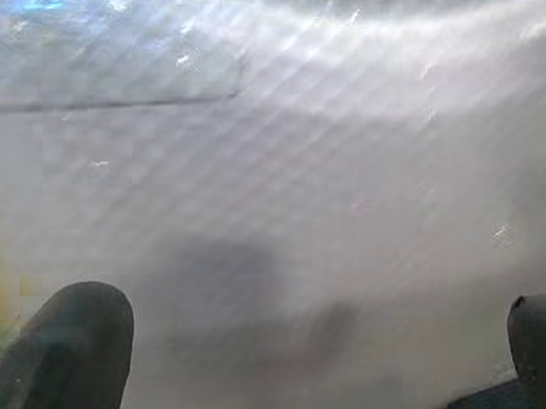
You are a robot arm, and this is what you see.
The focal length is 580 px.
Which has the larger depth value, point <155, 278> or point <410, 269>? Use a full sentence. Answer: Of point <155, 278> and point <410, 269>, the one farther from the camera is point <410, 269>.
Which has the larger depth value, point <481, 260> or point <33, 121>? Use a full sentence. Answer: Of point <481, 260> and point <33, 121>, the one farther from the camera is point <481, 260>.
Which has the larger depth value, point <418, 194> or point <58, 149>? Use a full sentence. Answer: Of point <418, 194> and point <58, 149>, the one farther from the camera is point <418, 194>.
What's the camera's distance to point <83, 345>? Use a full sentence. Answer: Point <83, 345> has a depth from the camera of 75 mm.
Say how far point <33, 121> is from point <58, 149>. Use a full sentence. Answer: The vector from point <33, 121> to point <58, 149> has a length of 11 mm.
How far apart, point to point, are point <410, 269> and point <418, 194>? Use a full sentence. Answer: Point <410, 269> and point <418, 194> sit about 39 mm from each other.
Between point <155, 278> and point <481, 260>, how far is it? Use a full sentence. Answer: Measured point to point, point <481, 260> and point <155, 278> are 156 mm apart.
